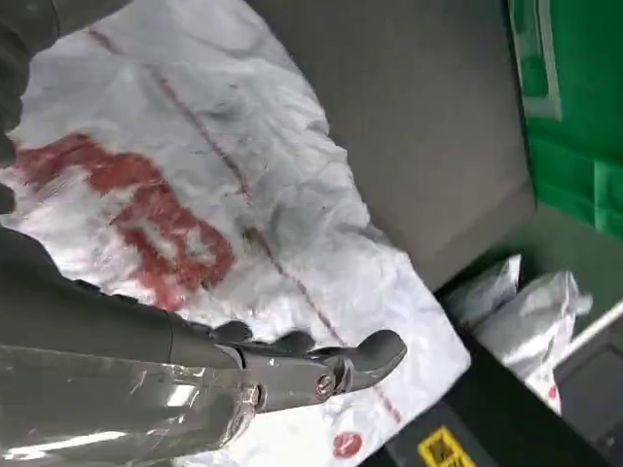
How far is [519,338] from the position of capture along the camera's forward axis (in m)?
0.38

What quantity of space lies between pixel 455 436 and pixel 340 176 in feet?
0.52

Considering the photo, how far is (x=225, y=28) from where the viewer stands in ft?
0.64

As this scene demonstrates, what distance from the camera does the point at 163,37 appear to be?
188mm

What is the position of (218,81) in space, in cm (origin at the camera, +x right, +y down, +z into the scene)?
(-4.6, -7.5, 20.6)

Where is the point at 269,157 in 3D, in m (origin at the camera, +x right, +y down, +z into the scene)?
(-0.023, -0.041, 0.229)

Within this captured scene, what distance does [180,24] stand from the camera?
7.40 inches

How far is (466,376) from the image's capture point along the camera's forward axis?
248 mm

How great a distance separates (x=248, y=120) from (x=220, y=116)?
1.5 centimetres

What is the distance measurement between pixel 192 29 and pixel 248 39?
0.03 metres

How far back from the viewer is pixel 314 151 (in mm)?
239

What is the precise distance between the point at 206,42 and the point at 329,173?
0.10 m

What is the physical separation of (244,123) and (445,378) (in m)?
0.19

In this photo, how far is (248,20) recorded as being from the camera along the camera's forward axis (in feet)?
0.65

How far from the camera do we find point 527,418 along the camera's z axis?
0.22 meters

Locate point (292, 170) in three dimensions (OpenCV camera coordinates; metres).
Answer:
(-0.011, -0.035, 0.236)

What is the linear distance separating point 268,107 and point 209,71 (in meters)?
0.04

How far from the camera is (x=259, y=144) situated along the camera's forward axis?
22.5 centimetres
